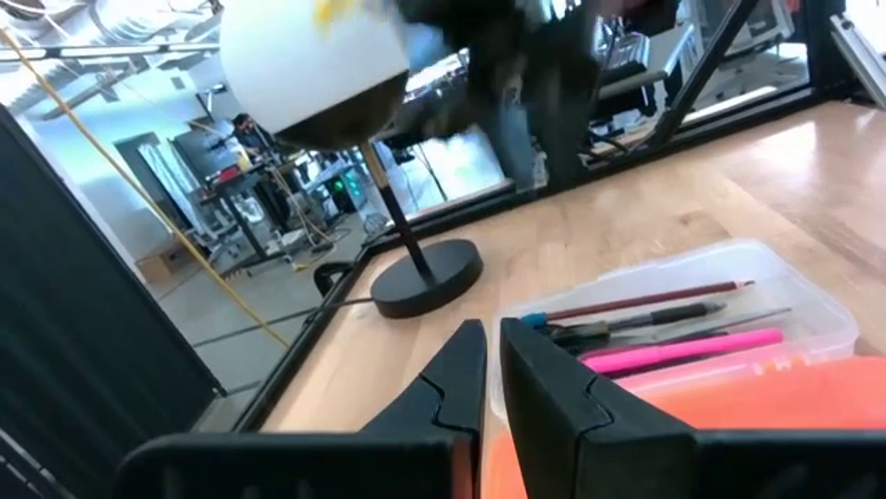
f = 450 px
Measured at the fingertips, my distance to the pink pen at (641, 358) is 247 mm.
